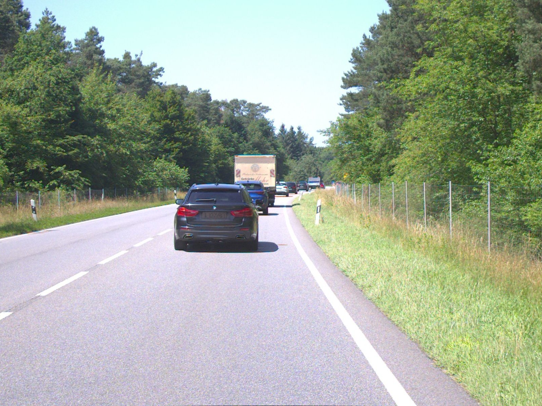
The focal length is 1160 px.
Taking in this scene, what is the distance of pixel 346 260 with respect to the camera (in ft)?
71.6

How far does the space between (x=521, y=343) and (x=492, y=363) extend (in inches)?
55.2

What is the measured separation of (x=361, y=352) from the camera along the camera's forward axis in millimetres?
10528

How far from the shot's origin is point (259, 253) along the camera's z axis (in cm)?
2465

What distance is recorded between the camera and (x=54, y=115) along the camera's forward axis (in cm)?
7594

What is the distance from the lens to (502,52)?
44.1 meters

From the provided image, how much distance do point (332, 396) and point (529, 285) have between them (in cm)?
760

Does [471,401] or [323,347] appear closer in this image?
[471,401]

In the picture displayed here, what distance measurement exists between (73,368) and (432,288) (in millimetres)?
7302

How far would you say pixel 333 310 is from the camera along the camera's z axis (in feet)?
44.9

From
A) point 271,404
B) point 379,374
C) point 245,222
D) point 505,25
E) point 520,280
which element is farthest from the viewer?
point 505,25

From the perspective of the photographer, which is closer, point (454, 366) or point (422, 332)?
point (454, 366)

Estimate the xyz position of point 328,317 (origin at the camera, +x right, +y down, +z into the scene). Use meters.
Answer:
(0.65, 1.29, 13.07)

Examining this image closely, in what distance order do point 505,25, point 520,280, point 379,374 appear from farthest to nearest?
point 505,25 > point 520,280 > point 379,374

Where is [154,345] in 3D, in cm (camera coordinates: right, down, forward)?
(-107, 131, 1075)

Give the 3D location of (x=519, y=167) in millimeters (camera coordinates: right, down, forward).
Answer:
(6479, -918, 30289)

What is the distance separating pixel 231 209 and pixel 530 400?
17.0 m

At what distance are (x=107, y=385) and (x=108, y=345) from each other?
6.61ft

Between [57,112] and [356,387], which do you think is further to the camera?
[57,112]

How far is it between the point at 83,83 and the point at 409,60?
2475 cm

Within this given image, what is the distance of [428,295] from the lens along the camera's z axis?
1427 centimetres

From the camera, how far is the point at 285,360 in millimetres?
9896

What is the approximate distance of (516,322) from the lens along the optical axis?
1188 centimetres
